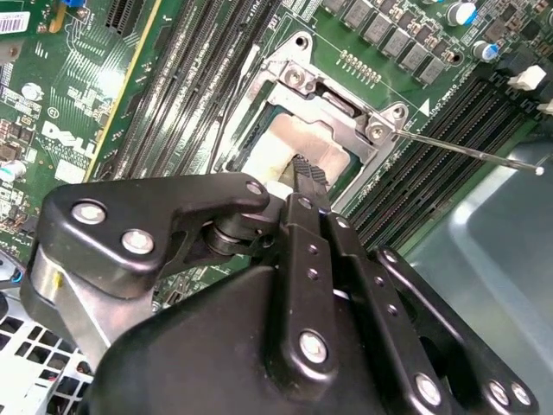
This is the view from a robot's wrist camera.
Question: how far away is the spot at (515, 198) from the camera in this shot
I need it in cm. Roughly is fine.
Answer: 16 cm

Question: Assess if the spot at (522, 313) is at a larger distance from the camera than the spot at (437, 196). (yes/no)
Answer: no

Question: Out of the spot at (31, 170) and the spot at (532, 222), which is closer in?
Answer: the spot at (532, 222)

Question: Let me know the depth of the spot at (156, 67). I need it in cm. Roughly is fine.
Answer: 15 cm

Question: Is the spot at (403, 67) less than 32 cm out from the lens? (yes/no)
Answer: yes

Question: How far do you reckon the spot at (156, 67) is from the spot at (31, 170)? I need it in cm. Roughly is fine.
Answer: 9 cm

